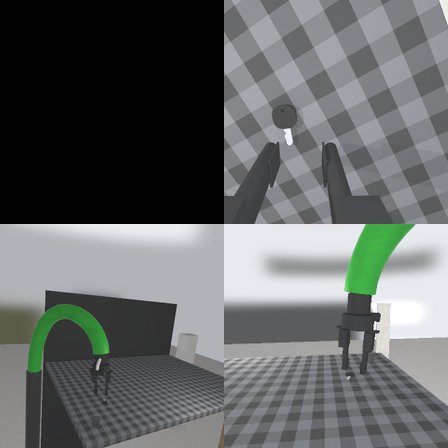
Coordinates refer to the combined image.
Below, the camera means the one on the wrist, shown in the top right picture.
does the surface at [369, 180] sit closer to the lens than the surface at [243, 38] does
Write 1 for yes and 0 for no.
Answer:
0
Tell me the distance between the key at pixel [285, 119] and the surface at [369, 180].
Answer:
11.8 centimetres
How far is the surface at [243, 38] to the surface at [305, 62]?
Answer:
6.5 centimetres
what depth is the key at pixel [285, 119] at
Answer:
15.6 centimetres
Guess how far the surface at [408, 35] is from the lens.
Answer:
15.0 centimetres
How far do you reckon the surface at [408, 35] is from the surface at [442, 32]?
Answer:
2.9 centimetres
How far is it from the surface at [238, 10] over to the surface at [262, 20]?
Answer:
2.4 centimetres
